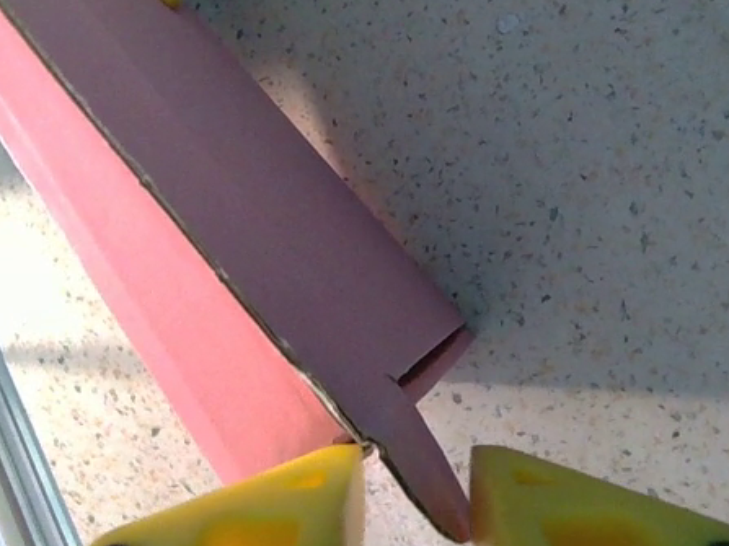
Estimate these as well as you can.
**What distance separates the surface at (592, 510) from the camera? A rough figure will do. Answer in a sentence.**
From the lens, the surface at (592, 510) is about 0.07 m away.

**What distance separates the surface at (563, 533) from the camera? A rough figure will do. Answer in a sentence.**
From the lens, the surface at (563, 533) is about 0.07 m away.

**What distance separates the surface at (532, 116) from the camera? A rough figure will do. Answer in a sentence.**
From the lens, the surface at (532, 116) is about 0.22 m away.

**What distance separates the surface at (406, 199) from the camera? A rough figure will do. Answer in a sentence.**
From the lens, the surface at (406, 199) is about 0.24 m away.

